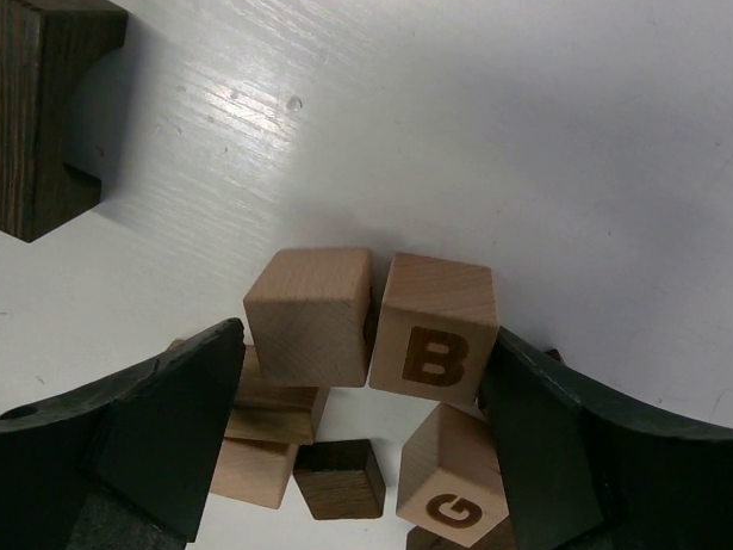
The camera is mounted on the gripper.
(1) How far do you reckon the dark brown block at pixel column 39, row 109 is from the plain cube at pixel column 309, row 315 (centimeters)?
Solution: 7.7cm
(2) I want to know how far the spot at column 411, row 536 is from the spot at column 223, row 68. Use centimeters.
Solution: 19.8cm
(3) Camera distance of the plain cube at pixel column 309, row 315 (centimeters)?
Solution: 12.3cm
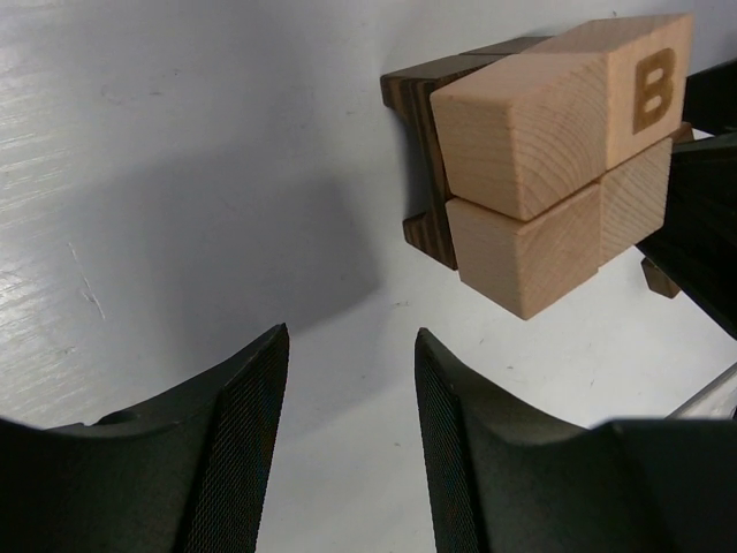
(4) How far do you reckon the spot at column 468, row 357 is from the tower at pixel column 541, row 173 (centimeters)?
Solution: 12.7cm
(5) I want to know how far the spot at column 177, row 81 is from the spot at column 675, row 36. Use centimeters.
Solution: 12.5cm
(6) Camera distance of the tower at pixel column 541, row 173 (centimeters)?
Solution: 10.5cm
